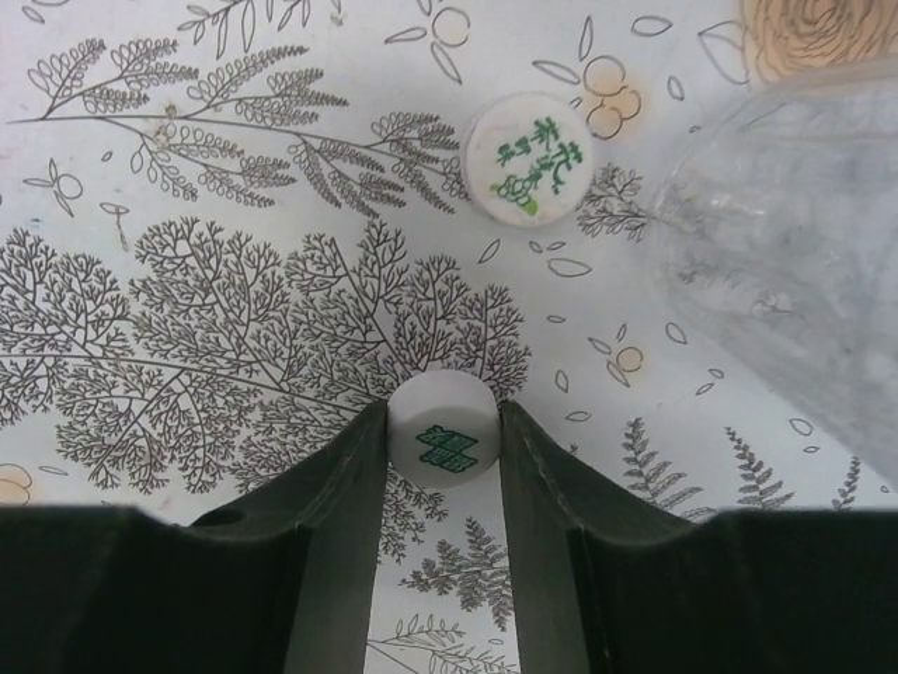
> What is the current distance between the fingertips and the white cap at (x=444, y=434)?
0.5 in.
